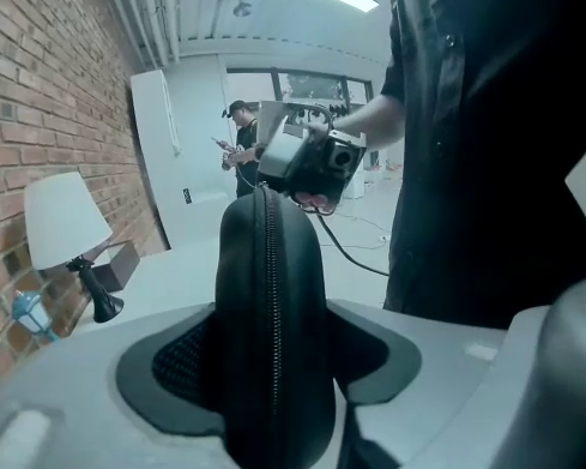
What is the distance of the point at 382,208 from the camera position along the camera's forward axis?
2.67 metres

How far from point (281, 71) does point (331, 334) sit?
3.72 meters

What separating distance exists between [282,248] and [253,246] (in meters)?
0.02

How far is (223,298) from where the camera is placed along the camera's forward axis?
0.302 ft

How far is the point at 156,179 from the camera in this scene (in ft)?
3.69

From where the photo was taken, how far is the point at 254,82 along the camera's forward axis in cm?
231.3

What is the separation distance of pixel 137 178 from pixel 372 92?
4.75m

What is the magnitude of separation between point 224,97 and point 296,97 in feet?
4.66

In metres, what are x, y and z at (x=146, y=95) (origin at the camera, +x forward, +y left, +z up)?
(0.854, 1.079, 1.038)

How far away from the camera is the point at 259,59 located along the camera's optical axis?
2065 millimetres

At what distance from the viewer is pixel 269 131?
0.21 m

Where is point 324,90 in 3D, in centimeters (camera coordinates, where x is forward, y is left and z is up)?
(296.0, -70.8, 281.5)

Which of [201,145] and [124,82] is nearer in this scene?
[124,82]

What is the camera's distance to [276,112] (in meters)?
0.19

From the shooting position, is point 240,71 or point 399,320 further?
point 240,71

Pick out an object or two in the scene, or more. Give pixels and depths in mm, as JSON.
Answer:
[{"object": "case", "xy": [270, 320], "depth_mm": 84}]

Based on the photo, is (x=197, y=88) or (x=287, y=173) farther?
(x=197, y=88)

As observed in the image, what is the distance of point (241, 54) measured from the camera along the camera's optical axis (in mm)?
1845
